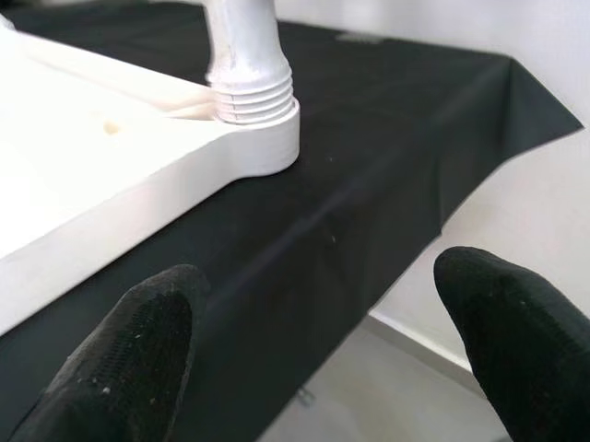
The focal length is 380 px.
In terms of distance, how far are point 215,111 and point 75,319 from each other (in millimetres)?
141

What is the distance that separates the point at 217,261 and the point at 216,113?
100mm

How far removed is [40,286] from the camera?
0.165m

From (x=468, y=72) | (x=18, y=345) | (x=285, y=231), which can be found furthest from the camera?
(x=468, y=72)

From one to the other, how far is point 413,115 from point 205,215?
197 millimetres

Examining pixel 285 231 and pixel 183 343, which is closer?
pixel 183 343

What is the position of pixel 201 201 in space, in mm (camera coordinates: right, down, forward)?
(-56, -12, 229)

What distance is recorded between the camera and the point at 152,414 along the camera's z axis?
66 millimetres

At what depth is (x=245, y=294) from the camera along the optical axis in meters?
0.183

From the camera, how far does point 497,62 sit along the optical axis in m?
0.392

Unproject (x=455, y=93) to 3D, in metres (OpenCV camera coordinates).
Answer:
(0.149, -0.118, 0.346)

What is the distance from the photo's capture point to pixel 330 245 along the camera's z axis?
22.6 centimetres

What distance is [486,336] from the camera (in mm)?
79

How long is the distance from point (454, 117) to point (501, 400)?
29.4 centimetres

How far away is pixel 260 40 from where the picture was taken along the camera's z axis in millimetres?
207

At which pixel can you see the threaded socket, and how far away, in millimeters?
[254, 97], 213 millimeters

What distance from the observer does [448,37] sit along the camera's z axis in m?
0.470

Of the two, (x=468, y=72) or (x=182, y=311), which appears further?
(x=468, y=72)
